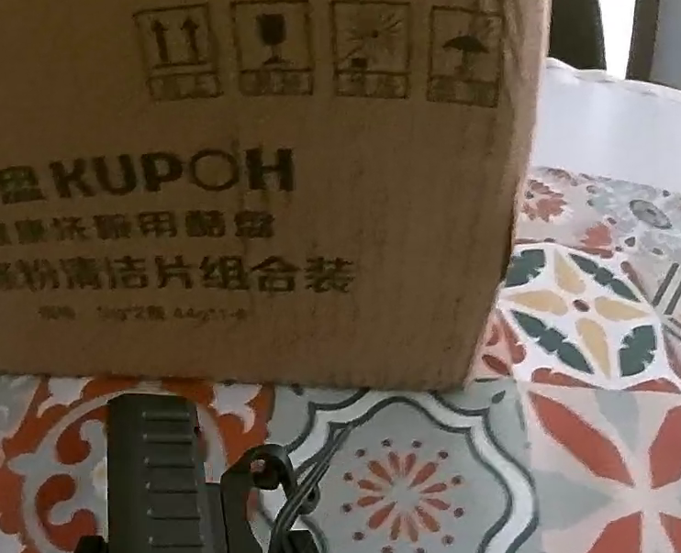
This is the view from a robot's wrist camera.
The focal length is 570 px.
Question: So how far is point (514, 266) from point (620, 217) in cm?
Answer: 10.9

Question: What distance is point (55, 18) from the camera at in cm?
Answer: 11.0

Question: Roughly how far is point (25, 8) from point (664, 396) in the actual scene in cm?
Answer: 25.2

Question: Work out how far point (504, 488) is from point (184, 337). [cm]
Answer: 11.6

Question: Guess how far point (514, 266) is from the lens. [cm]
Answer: 26.5

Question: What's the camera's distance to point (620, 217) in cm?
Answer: 31.7

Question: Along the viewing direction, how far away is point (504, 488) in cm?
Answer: 17.0

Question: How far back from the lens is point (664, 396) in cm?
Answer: 20.7

